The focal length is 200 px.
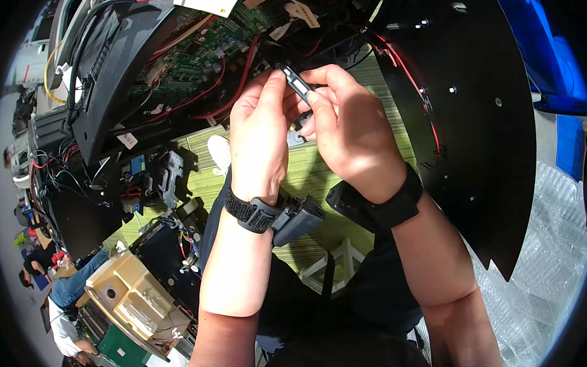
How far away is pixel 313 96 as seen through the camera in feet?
0.604

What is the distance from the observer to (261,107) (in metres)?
0.164

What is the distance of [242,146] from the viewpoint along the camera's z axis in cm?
16.7

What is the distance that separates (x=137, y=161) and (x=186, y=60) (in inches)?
24.86

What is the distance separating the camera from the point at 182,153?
742 millimetres

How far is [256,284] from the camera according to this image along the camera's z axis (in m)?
0.217

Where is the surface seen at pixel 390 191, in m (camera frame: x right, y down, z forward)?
(0.076, 0.006, 0.145)

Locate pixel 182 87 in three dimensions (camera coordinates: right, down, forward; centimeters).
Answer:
(-12.6, -10.9, 18.5)

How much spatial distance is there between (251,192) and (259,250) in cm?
6.9

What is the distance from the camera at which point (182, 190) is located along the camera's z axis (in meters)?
0.805

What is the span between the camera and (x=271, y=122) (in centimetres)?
16.3

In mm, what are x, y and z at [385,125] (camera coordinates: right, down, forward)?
(74, -47, 146)

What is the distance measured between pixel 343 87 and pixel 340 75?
1.4 cm

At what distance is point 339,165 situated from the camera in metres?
0.156

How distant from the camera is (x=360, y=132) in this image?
5.51 inches

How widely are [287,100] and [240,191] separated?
0.122m

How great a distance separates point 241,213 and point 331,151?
0.096m
